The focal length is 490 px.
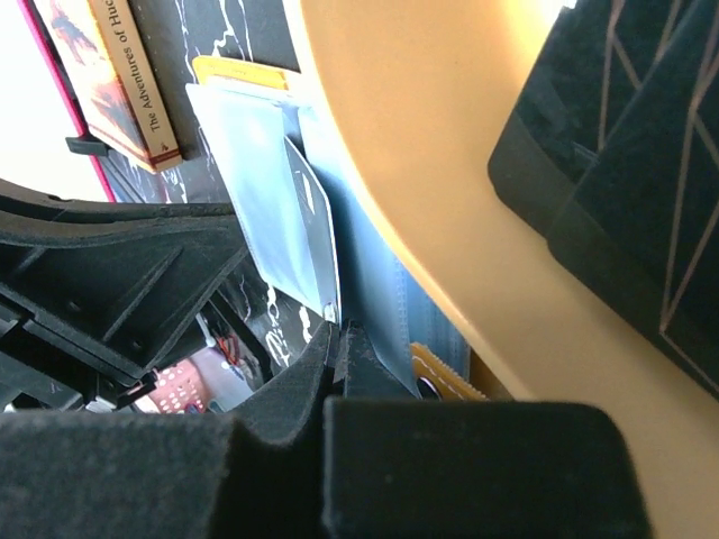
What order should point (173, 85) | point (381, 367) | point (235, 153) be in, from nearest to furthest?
point (381, 367)
point (235, 153)
point (173, 85)

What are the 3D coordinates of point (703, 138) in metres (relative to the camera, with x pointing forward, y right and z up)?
(0.042, 0.030, 0.011)

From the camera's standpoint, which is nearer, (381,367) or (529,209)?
(529,209)

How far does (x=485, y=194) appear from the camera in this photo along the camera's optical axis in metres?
0.064

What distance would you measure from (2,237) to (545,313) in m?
0.177

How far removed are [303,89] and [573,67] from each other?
10.4cm

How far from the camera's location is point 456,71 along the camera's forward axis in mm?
64

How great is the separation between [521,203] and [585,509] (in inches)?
1.64

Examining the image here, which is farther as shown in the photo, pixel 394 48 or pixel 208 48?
pixel 208 48

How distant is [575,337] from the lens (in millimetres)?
58

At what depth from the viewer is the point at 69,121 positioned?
38.7 centimetres

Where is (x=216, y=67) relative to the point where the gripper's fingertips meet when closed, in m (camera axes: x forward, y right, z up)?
(0.020, -0.044, 0.089)

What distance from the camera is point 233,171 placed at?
0.580 ft

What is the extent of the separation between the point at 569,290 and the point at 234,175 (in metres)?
0.142

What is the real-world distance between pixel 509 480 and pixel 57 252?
194 mm

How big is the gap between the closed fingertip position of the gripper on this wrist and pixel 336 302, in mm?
12

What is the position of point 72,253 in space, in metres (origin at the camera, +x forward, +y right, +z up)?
(0.183, -0.108, 0.006)

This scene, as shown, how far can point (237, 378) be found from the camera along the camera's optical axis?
0.492m

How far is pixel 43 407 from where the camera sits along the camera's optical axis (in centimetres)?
18.8

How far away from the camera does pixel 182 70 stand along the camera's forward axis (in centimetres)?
21.8

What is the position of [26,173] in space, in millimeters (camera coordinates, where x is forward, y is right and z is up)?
(420, -287, 83)

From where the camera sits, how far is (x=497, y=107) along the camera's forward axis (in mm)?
67

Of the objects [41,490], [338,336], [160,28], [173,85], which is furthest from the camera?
[173,85]

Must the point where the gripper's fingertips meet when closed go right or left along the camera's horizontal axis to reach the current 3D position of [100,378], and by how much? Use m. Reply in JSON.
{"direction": "left", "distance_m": 0.098}

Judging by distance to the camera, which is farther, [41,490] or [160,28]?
[160,28]

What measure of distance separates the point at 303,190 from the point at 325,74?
0.312ft

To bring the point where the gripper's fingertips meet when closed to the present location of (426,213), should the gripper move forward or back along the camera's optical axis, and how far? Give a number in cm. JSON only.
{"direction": "back", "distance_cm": 8.8}
